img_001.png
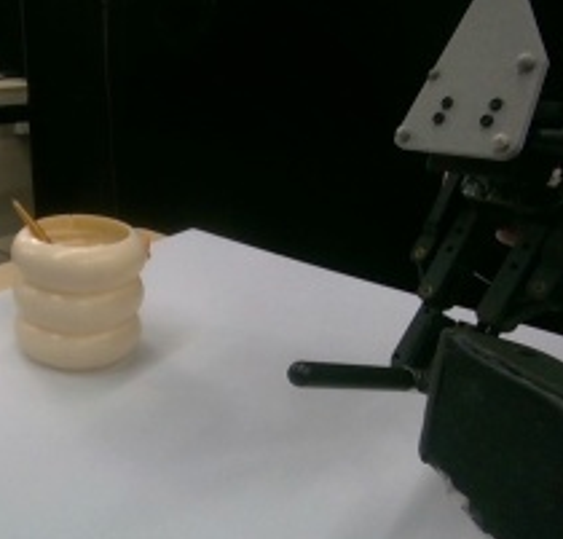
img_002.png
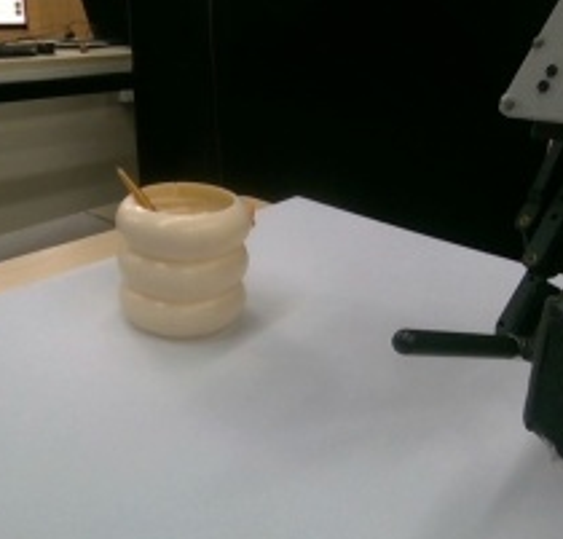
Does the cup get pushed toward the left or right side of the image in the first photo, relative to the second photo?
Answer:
left
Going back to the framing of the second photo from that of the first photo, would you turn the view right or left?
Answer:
left
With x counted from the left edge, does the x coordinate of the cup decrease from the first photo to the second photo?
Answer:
no
